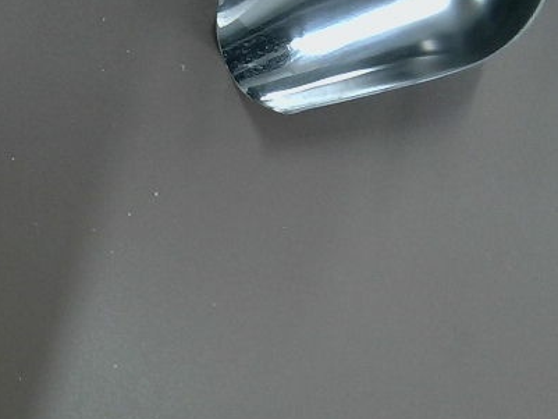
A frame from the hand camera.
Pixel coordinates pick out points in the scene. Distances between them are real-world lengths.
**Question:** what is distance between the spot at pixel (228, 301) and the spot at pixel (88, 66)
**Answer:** ~13.4 cm.

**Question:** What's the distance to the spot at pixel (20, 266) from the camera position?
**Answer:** ~30.4 cm.

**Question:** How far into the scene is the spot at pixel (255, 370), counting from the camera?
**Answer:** ~32.5 cm.

